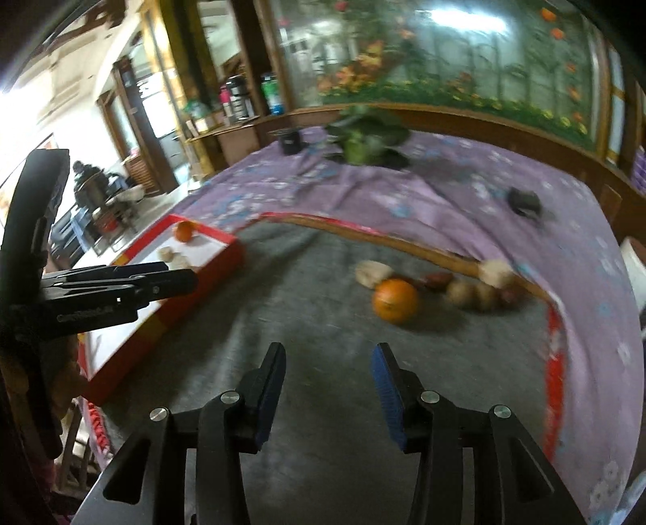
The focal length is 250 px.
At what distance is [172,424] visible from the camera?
6.2 centimetres

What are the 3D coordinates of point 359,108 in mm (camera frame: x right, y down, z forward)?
(59, -315, 354)

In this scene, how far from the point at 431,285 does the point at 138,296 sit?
218 millimetres

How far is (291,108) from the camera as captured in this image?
1.276 metres

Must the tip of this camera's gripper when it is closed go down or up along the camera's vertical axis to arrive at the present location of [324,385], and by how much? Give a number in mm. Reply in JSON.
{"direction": "down", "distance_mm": 36}

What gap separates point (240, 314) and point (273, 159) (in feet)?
1.517

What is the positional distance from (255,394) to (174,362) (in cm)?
17.8

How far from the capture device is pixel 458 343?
172 millimetres

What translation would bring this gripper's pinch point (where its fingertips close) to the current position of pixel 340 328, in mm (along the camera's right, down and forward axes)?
(11, -3, 74)

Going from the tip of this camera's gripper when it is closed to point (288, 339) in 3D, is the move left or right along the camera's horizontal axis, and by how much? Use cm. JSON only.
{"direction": "left", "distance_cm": 3.2}

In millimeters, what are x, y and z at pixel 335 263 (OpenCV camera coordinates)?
(10, -24, 252)

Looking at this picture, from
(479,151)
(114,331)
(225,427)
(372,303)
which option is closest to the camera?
(225,427)

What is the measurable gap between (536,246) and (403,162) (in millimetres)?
272

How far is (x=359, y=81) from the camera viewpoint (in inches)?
39.13

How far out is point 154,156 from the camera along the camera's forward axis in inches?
104.82

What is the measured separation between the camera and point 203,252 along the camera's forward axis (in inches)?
12.33

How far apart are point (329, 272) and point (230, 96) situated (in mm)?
2023

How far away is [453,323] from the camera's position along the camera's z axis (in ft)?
0.602

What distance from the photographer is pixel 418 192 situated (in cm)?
31.7

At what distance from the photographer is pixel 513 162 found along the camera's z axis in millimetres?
374

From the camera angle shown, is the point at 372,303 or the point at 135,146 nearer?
the point at 372,303

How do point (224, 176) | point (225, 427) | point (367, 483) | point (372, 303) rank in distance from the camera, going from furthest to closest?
point (224, 176)
point (372, 303)
point (367, 483)
point (225, 427)

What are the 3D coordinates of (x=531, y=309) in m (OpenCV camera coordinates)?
(0.182, 0.020, 0.163)

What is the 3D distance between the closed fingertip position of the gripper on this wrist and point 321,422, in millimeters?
62

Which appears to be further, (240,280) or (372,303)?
(240,280)

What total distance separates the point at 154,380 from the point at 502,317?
1.075 ft
